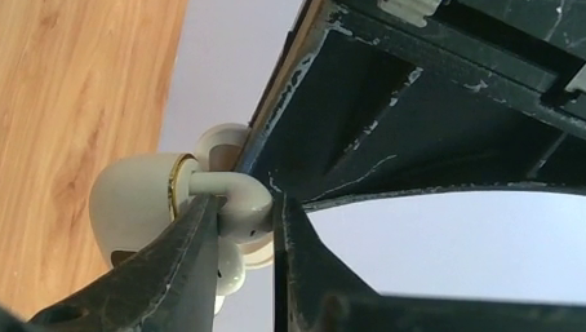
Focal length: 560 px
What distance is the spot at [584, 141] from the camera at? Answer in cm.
The depth is 13.1 centimeters.
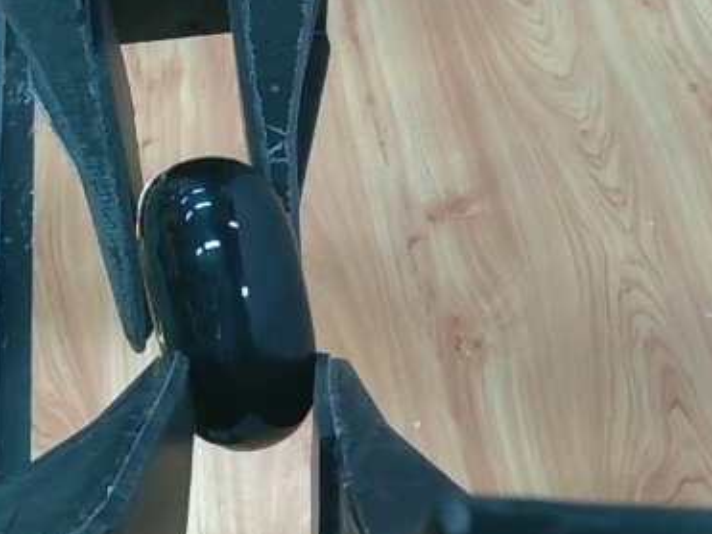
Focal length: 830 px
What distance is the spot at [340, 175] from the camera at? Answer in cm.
The depth is 55.1 centimeters.
